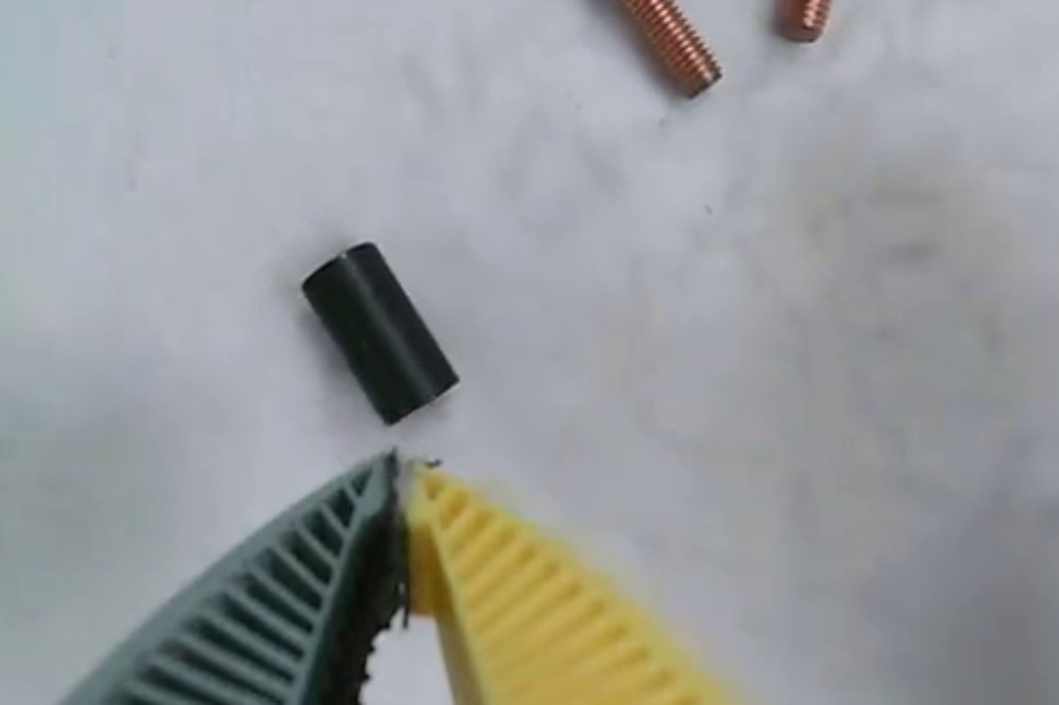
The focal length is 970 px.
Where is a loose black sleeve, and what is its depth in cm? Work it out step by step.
Position in the image: (380, 333)
Edge pixels: (332, 257), (424, 406)
Apparent size = sqrt((424 - 332)^2 + (406 - 257)^2) = 175 px
Physical size: about 3.5 cm
Depth = focal length * physical size / apparent size = 970 * 3.5 / 175 = 19.4 cm
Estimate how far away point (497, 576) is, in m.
0.108
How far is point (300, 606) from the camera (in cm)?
10.1
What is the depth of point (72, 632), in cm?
21.1
